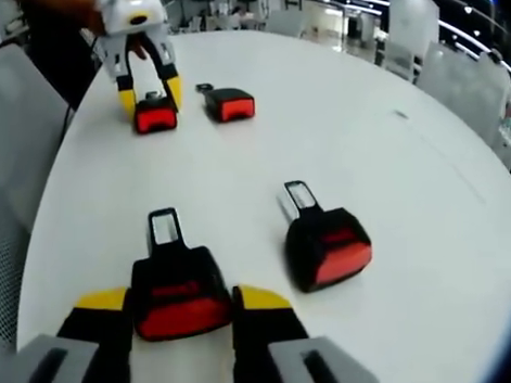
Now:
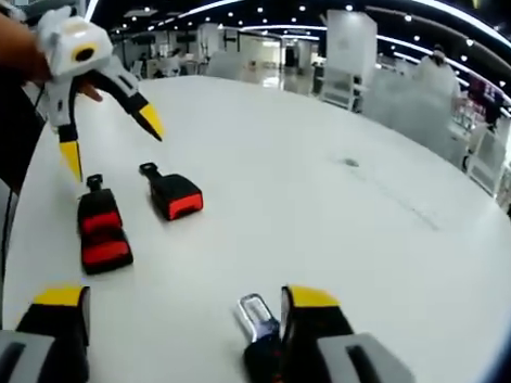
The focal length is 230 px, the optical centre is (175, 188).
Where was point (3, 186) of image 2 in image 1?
[61, 102]
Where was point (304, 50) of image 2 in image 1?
[367, 23]
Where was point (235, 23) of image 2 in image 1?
out of view
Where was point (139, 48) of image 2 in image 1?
[198, 4]
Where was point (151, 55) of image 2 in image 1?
[210, 12]
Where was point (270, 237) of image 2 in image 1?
[317, 146]
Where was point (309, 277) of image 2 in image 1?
[354, 186]
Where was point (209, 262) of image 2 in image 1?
[257, 154]
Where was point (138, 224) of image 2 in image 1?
[191, 122]
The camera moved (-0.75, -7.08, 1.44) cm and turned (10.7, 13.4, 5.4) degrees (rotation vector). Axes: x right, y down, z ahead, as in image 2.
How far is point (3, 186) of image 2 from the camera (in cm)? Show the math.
In image 1: (61, 102)
Lens distortion: too large to triangulate
Estimated depth ~ 32.4 cm
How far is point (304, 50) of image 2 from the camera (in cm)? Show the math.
In image 1: (367, 23)
Lens distortion: too large to triangulate
Estimated depth ~ 440.2 cm
